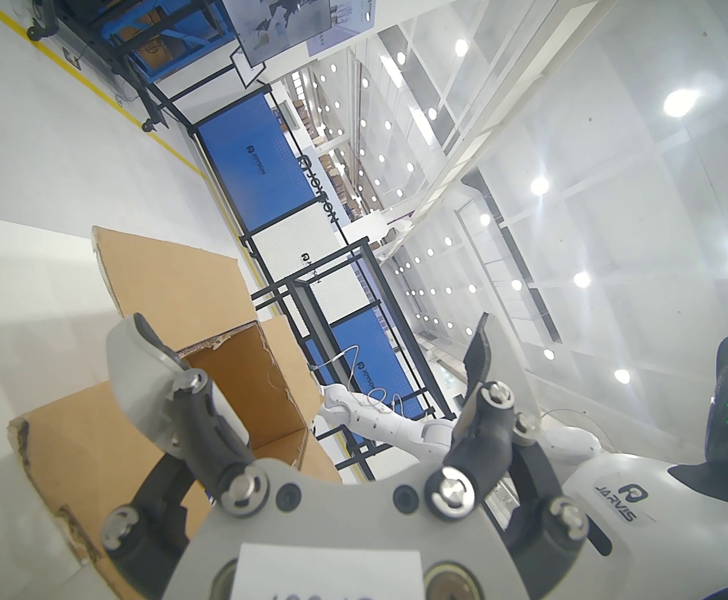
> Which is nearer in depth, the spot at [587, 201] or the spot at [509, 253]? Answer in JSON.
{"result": "spot at [587, 201]"}
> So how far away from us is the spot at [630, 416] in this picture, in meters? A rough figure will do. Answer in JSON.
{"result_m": 4.6}
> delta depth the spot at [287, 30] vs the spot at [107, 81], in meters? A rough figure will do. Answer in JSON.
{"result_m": 0.4}
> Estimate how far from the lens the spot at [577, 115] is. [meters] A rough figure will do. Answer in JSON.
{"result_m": 3.9}
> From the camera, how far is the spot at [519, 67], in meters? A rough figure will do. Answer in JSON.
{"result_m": 3.6}
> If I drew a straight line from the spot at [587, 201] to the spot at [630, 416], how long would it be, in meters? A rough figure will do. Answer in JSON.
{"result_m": 3.7}
